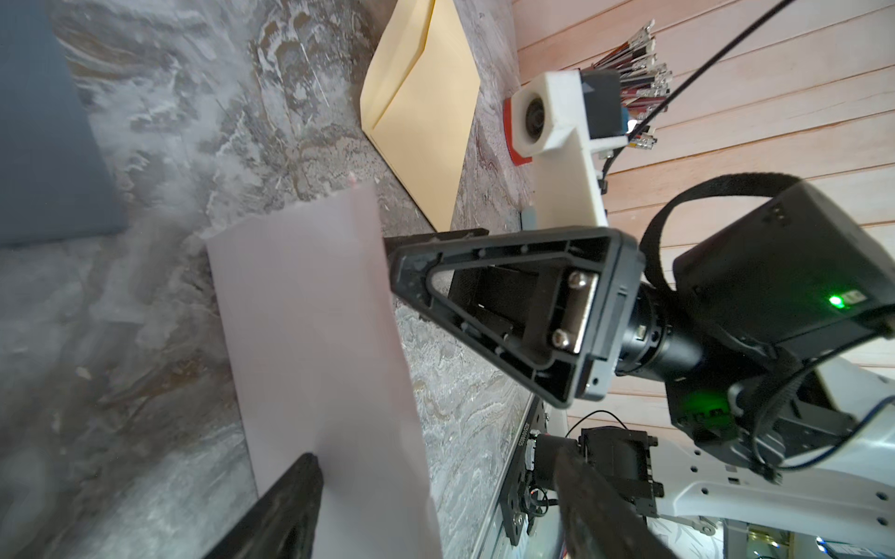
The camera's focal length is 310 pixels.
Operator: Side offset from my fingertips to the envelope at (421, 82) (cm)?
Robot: left: 1.4 cm
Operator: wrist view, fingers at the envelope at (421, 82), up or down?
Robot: up
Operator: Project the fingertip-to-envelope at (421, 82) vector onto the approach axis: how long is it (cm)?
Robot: 22.3 cm
